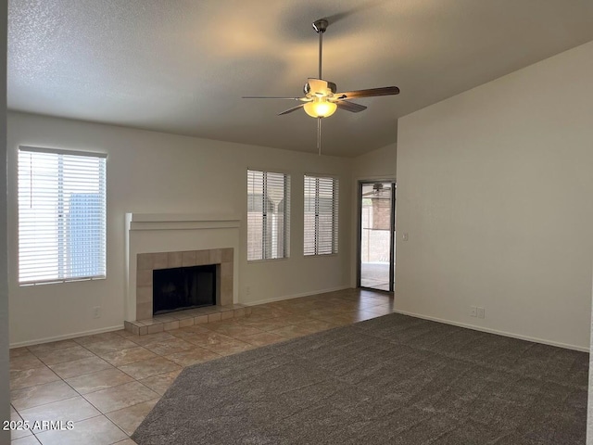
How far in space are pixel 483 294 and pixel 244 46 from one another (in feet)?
12.8

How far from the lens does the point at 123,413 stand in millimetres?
3045

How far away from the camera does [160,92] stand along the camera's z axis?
4277mm

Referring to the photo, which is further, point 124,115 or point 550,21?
point 124,115

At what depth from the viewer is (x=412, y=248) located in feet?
19.2

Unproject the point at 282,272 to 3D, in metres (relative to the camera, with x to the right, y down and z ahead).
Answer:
(-0.24, 0.82, 7.04)

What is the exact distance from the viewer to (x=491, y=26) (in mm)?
3703

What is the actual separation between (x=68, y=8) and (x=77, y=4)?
0.30ft

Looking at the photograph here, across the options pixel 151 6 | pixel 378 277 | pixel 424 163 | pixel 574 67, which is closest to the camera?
pixel 151 6

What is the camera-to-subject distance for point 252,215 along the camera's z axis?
21.8 ft

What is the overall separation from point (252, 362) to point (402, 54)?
10.6ft

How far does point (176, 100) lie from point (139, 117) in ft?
2.09

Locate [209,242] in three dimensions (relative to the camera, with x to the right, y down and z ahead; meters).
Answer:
(-1.21, 0.28, 5.94)

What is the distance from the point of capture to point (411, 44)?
3.84 meters

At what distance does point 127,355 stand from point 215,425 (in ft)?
6.08

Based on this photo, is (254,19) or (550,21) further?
(550,21)

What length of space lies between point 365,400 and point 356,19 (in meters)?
2.93

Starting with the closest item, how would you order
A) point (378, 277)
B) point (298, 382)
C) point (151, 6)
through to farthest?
1. point (151, 6)
2. point (298, 382)
3. point (378, 277)

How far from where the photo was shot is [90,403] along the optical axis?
322cm

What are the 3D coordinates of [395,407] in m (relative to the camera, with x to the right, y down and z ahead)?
(0.72, 1.35, 3.12)

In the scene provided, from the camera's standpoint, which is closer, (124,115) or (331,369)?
(331,369)

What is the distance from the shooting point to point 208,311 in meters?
5.79

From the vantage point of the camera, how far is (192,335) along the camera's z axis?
5.01m
